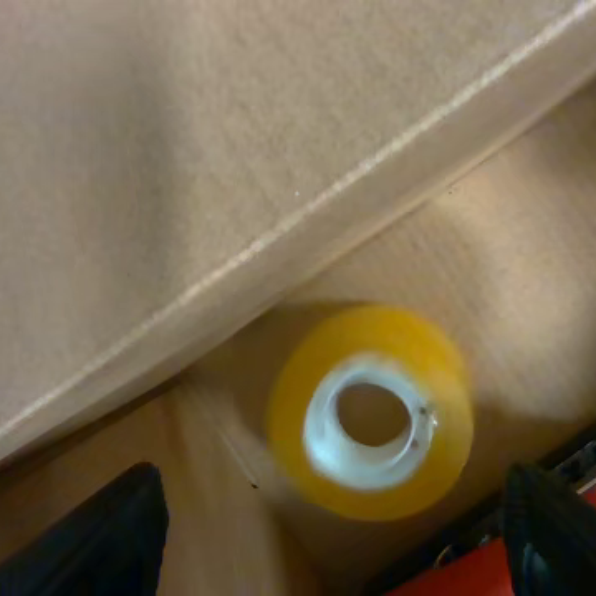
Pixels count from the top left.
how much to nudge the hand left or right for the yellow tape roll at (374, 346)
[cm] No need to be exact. It comes to 1 centimeter right.
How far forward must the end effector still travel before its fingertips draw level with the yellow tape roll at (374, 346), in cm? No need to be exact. Around 6 centimeters forward.
